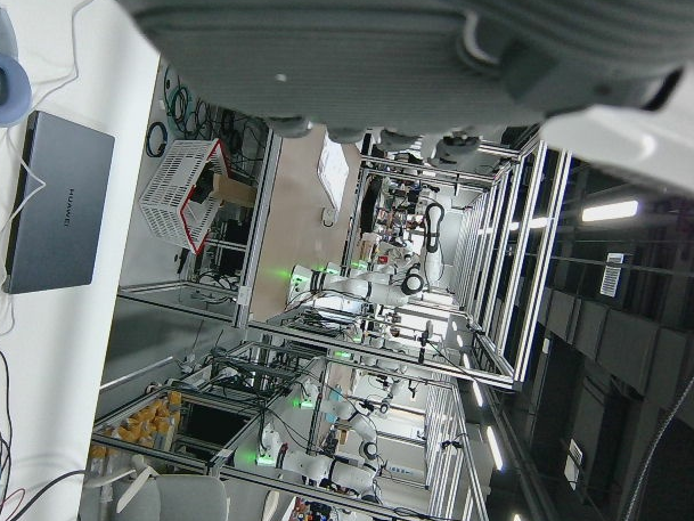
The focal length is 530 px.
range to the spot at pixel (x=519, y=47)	9.0 centimetres.
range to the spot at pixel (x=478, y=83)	10.5 centimetres.
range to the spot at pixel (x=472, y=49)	9.3 centimetres.
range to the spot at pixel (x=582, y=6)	7.6 centimetres.
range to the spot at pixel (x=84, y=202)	95.9 centimetres.
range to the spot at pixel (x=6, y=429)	93.3 centimetres.
